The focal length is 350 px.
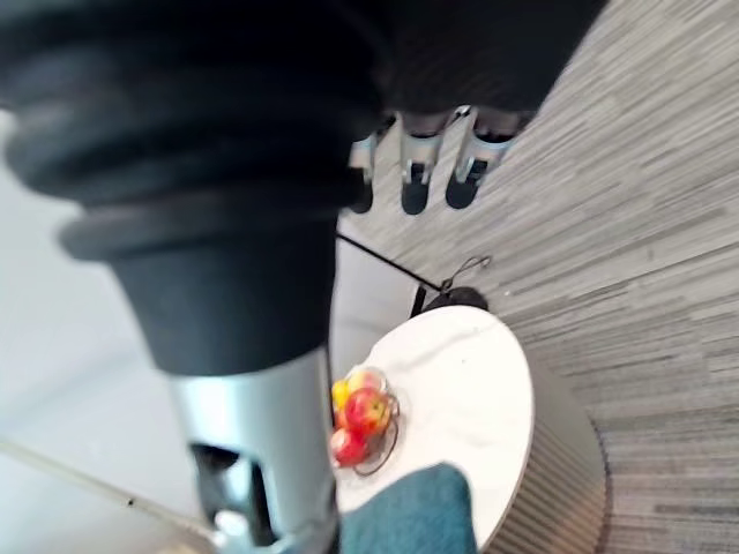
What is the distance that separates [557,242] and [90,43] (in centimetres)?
121.5

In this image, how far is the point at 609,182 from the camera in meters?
1.03

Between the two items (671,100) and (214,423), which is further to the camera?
(671,100)

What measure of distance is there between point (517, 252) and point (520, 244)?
0.03 meters

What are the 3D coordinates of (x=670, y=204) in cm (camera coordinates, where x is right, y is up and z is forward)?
(75.2, 20.7, 84.3)

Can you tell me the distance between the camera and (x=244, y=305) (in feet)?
0.16

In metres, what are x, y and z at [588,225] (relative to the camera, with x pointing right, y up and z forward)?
(0.659, 0.187, 1.010)

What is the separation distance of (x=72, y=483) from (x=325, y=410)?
33.19 inches

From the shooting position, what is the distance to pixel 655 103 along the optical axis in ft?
3.45

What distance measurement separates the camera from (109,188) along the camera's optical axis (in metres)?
0.05

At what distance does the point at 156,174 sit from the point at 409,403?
654 mm

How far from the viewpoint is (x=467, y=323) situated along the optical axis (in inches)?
25.53

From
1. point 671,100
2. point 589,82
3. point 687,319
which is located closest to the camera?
point 687,319

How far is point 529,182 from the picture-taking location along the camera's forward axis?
1.35m

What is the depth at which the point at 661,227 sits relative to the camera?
83.0 cm

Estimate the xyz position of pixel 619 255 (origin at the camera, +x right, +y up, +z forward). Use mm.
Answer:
(650, 87, 876)

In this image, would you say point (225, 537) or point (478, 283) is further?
point (478, 283)

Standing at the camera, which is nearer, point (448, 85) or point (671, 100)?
point (448, 85)

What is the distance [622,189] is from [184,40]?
48.45 inches

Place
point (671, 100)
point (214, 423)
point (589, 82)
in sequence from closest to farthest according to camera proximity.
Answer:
point (214, 423) < point (671, 100) < point (589, 82)

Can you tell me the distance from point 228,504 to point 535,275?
3.789ft

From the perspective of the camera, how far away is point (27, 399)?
2.141ft

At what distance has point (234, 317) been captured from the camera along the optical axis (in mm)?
51
